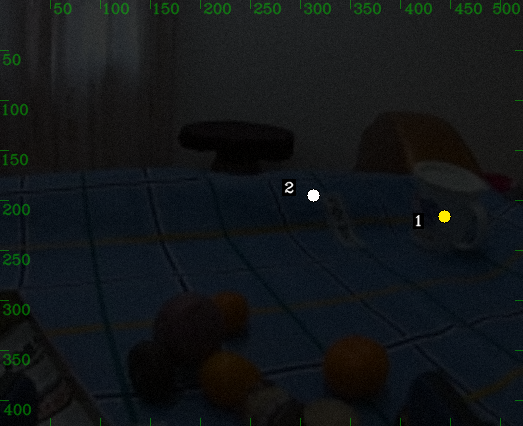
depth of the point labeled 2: 58 cm
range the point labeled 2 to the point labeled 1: 17 cm
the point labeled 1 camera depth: 53 cm
